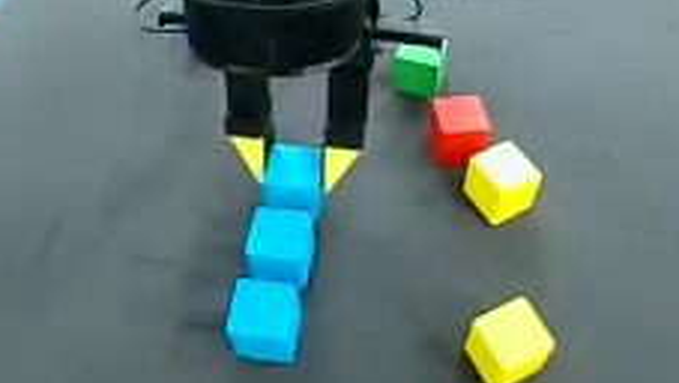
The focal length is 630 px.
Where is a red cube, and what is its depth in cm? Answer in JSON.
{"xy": [462, 133], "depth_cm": 35.7}
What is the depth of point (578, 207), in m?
0.35
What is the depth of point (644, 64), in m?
0.42
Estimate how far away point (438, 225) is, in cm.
35.7
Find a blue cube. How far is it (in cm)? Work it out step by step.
Pixel: (264, 321)
Endpoints: (259, 361), (270, 284)
Size in pixels = sqrt((270 - 259)^2 + (361 - 284)^2) = 78 px
True size: about 3.9 cm
Depth = focal length * true size / size in pixels = 630 * 3.9 / 78 = 31.5 cm
